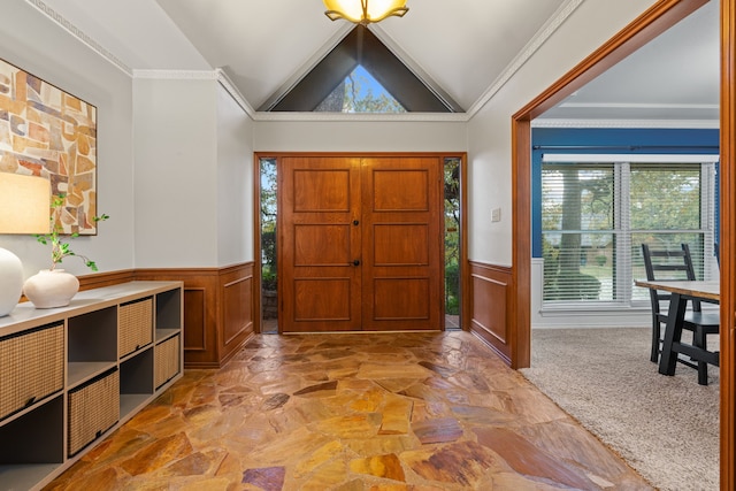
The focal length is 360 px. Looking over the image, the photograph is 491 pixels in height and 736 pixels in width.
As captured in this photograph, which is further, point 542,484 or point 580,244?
point 580,244

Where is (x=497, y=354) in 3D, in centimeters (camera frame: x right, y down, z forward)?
(126, 107, 354)

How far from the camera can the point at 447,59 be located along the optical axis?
3.79 m

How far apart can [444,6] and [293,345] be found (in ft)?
11.8

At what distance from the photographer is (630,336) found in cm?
420

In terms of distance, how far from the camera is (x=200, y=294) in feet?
10.5

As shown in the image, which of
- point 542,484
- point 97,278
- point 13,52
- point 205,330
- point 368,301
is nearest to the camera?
point 542,484

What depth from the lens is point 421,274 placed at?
4.53 meters

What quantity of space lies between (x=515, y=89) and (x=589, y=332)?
3030 millimetres

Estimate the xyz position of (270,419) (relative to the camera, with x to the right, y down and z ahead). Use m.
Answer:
(-0.62, 1.11, 2.32)

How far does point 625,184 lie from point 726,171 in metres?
3.85

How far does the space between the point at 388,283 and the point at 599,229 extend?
2847 millimetres

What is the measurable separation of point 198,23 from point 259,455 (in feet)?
9.64

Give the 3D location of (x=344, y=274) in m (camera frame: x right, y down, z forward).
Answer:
(-0.29, 0.36, 4.50)

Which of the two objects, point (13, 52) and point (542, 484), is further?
point (13, 52)

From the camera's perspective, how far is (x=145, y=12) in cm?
244

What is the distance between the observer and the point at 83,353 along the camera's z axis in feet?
7.12

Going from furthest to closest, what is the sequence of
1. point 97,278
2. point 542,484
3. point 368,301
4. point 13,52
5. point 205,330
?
point 368,301 → point 205,330 → point 97,278 → point 13,52 → point 542,484

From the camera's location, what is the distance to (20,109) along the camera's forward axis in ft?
6.84

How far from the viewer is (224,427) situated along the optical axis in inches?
87.5

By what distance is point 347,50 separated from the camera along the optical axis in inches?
167

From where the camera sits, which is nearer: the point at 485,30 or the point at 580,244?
the point at 485,30

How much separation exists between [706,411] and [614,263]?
2.72 meters
